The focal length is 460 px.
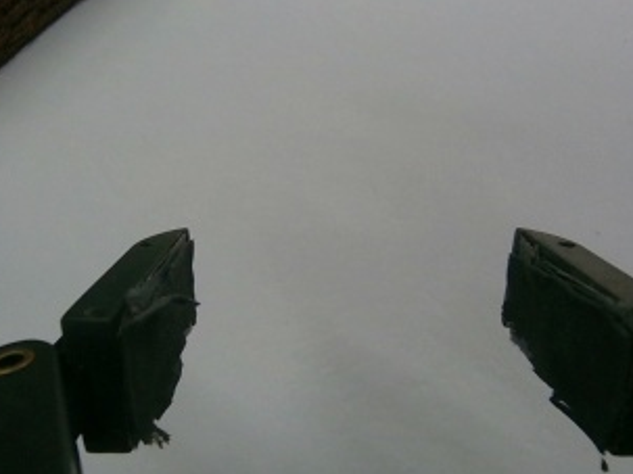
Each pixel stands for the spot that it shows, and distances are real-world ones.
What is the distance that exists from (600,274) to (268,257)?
0.477ft

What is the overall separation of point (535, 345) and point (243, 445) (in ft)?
0.398

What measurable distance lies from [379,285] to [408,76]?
11.8 cm

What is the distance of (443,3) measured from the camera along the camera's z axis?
26.1 centimetres

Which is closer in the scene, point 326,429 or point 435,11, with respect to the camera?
point 326,429

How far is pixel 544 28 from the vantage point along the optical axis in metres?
0.238

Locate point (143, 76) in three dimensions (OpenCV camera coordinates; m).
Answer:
(-0.108, -0.100, 0.278)

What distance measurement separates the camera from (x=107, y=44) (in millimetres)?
300

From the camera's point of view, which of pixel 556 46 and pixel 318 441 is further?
pixel 556 46

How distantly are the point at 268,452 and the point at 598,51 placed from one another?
0.240 meters

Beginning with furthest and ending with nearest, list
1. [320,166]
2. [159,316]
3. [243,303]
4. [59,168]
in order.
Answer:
[59,168]
[320,166]
[243,303]
[159,316]

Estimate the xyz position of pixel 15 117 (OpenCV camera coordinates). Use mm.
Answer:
(-190, -75, 281)

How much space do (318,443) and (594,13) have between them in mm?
252

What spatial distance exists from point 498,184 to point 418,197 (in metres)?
0.035

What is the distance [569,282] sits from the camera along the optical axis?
78 mm

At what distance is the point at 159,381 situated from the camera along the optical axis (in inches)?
3.15

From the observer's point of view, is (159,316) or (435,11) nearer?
(159,316)

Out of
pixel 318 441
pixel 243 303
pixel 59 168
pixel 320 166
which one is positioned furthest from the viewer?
pixel 59 168

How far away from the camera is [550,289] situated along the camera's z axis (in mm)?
83

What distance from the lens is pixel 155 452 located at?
0.174m

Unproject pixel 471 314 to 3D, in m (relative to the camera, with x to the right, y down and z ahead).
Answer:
(0.060, 0.030, 0.177)

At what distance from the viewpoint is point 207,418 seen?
0.579ft

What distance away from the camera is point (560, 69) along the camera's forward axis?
8.81 inches
